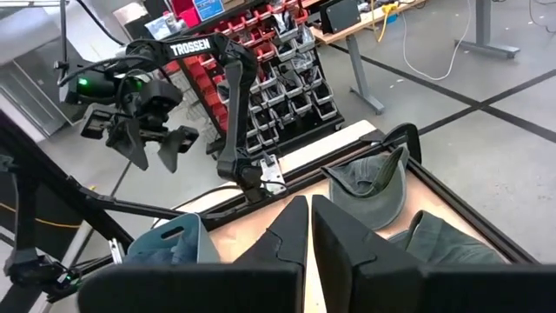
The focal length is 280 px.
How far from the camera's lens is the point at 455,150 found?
177.7 centimetres

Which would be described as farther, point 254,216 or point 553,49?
point 553,49

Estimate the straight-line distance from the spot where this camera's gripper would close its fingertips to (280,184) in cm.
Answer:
64.1

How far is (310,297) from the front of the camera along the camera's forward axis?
498 millimetres

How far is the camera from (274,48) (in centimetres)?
217.5

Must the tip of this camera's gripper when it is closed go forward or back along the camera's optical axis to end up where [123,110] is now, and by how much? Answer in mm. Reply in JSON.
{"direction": "forward", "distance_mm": 334}

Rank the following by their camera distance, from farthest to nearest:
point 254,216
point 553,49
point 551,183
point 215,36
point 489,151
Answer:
point 553,49 → point 489,151 → point 551,183 → point 254,216 → point 215,36

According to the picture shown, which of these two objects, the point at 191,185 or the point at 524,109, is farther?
the point at 191,185

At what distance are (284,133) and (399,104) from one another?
3.424ft

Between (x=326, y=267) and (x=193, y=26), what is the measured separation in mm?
2302

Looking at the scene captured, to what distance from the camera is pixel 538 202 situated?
1.318 m

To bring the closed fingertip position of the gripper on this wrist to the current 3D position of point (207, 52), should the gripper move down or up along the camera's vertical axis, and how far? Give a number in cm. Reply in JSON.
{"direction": "up", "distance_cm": 24.9}

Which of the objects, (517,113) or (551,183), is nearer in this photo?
(551,183)

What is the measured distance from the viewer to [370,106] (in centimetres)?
261.7

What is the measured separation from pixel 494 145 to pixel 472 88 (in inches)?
30.13

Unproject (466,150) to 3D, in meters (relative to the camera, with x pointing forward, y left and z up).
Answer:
(1.742, -1.182, 0.045)

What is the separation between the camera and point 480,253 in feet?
1.366

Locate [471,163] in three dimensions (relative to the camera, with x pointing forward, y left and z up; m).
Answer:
(1.649, -1.145, -0.035)

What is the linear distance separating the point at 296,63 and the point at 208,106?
1019 mm

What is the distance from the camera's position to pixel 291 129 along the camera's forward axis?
2.527 meters

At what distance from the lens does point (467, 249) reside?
42.5cm

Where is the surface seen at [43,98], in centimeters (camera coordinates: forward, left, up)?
(488.5, 416.1, 105.0)

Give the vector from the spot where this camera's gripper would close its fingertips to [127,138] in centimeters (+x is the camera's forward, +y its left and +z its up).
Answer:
(31.4, 24.2, 4.8)

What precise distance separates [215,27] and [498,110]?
210.1 cm

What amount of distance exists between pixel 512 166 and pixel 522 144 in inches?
7.93

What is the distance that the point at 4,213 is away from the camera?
88.42 inches

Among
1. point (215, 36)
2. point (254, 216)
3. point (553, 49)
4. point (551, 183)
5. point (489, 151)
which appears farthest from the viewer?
point (553, 49)
